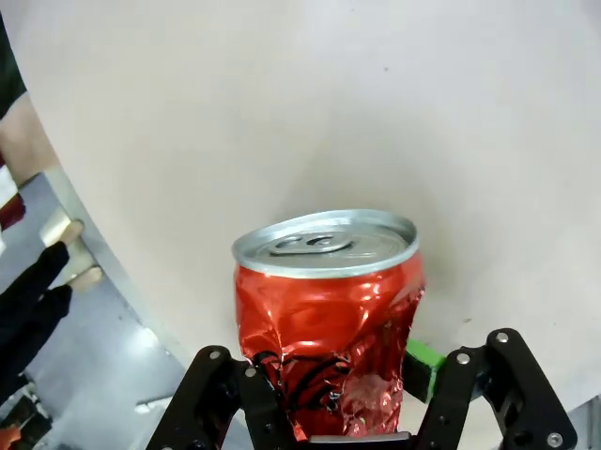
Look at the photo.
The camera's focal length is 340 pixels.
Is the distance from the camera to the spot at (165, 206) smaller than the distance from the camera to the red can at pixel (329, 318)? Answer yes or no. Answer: no
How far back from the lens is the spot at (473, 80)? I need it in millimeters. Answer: 110 mm
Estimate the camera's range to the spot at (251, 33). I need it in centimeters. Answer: 11.7 cm
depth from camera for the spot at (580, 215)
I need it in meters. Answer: 0.120 m
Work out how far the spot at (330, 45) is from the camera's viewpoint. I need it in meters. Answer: 0.115 m
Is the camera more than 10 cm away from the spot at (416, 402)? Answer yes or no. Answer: yes
